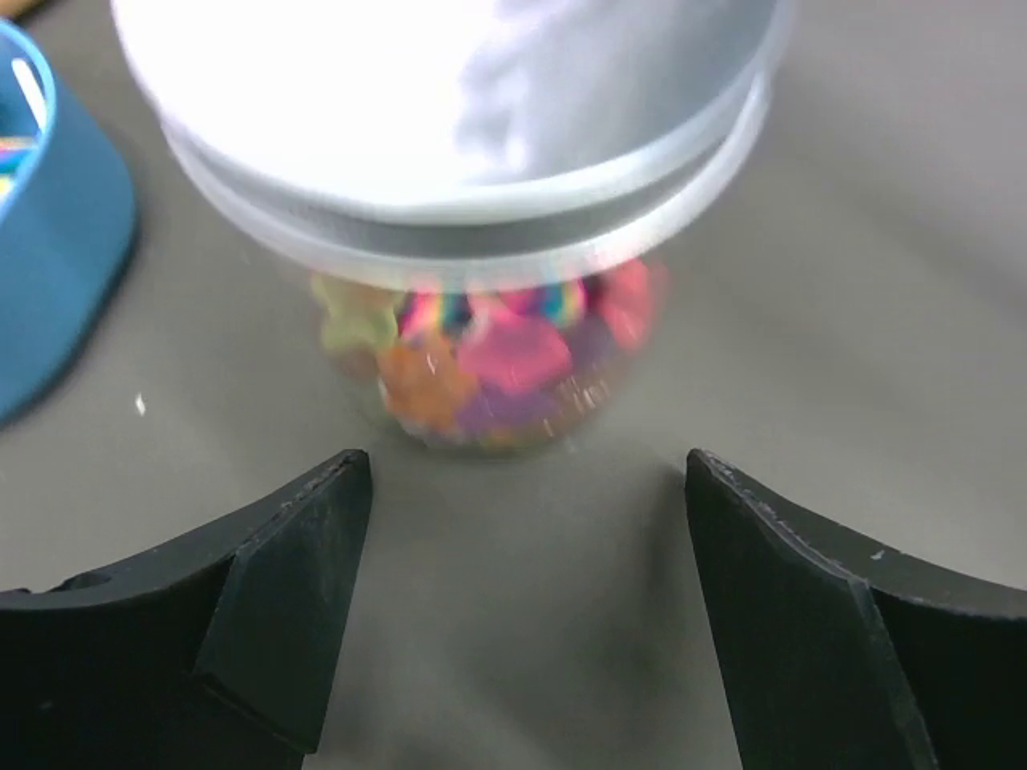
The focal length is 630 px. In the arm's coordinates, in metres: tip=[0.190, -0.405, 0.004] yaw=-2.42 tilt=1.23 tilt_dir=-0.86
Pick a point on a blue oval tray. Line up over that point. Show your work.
Blue oval tray: pixel (69, 207)
Going straight down, the gripper lands at: (525, 466)
Gap right in the image ≈ -0.107 m
Gap up in the image ≈ 0.054 m
Image right, in the arm's axes = (cos(yaw), sin(yaw)) = (cos(-2.42), sin(-2.42)) = (-0.751, -0.661)
Image up, in the arm's axes = (-sin(yaw), cos(yaw)) = (0.661, -0.751)
Move = gap right × image right + gap up × image up = -0.107 × (-0.751, -0.661) + 0.054 × (0.661, -0.751) = (0.116, 0.030) m
Goal = tip + move = (0.190, -0.405) + (0.116, 0.030) = (0.306, -0.375) m
Distance to move = √(0.116² + 0.030²) = 0.120 m
Lined up already (within 0.02 m)? 0.120 ≥ 0.02, so no
